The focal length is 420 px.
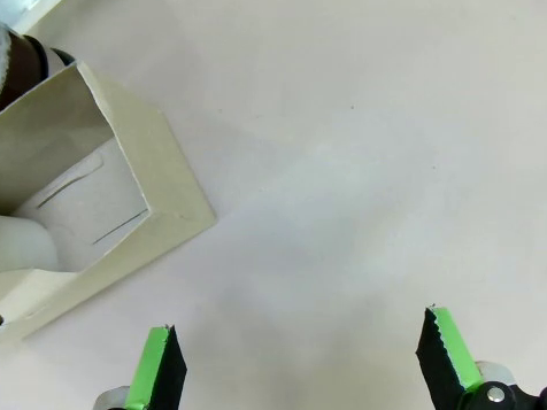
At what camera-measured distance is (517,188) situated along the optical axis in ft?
0.73

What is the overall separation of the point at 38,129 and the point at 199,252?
0.12 m

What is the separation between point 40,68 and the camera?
0.724 feet

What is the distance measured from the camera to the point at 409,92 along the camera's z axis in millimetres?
239

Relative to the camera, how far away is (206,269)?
0.804ft

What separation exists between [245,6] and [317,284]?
0.613ft

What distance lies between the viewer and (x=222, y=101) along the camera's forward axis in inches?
10.01

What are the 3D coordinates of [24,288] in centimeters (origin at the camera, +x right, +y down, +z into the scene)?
(-11.3, 3.7, 16.4)

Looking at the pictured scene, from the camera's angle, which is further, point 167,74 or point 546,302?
point 167,74

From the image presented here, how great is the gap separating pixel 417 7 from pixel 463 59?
0.05 metres

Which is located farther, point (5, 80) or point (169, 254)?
point (169, 254)

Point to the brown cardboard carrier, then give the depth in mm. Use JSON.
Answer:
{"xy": [82, 214], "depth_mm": 260}

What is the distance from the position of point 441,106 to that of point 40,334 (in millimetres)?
311

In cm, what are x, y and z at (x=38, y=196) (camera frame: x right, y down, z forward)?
(-16.8, -0.7, 26.7)

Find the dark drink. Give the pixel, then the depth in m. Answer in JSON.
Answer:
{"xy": [33, 59], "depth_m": 0.214}

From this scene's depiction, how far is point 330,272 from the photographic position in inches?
9.25

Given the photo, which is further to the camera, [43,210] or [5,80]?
[43,210]

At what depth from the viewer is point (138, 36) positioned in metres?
0.27

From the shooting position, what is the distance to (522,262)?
21.9 centimetres
